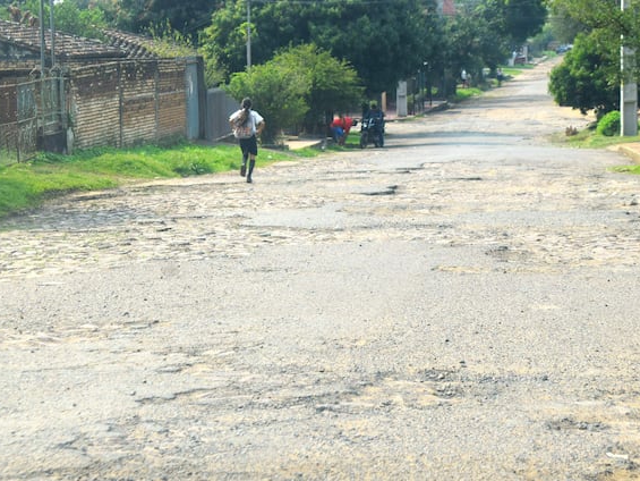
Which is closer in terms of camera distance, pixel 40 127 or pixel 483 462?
pixel 483 462

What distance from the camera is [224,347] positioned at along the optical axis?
8040mm

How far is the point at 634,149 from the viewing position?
3327 centimetres

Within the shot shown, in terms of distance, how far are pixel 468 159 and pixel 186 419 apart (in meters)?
23.0

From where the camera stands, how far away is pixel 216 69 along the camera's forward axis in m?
49.2

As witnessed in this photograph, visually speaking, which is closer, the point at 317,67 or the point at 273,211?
the point at 273,211

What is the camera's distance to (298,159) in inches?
1329

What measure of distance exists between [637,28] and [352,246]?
642 inches

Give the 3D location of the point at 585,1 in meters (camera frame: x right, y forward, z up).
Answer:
(6.09, 28.07, 5.48)

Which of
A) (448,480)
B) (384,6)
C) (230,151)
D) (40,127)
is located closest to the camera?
(448,480)

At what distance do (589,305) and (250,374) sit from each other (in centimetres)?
335

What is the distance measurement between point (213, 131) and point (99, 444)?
1354 inches

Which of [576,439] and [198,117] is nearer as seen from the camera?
[576,439]

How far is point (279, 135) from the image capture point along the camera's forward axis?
41.1m

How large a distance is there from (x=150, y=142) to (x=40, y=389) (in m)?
27.1

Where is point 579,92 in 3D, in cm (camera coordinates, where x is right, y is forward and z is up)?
(1087, 5115, 619)

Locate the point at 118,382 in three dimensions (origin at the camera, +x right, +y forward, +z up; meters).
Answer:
(-1.16, 7.08, -0.82)

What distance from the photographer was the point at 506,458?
18.4 feet

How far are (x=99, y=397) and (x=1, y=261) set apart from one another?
223 inches

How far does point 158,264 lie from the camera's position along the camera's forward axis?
11739mm

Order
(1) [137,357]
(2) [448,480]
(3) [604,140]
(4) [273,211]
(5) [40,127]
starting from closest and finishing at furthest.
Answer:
(2) [448,480] → (1) [137,357] → (4) [273,211] → (5) [40,127] → (3) [604,140]

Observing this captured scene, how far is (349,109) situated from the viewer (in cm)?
4793

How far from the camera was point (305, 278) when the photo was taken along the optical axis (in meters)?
10.9
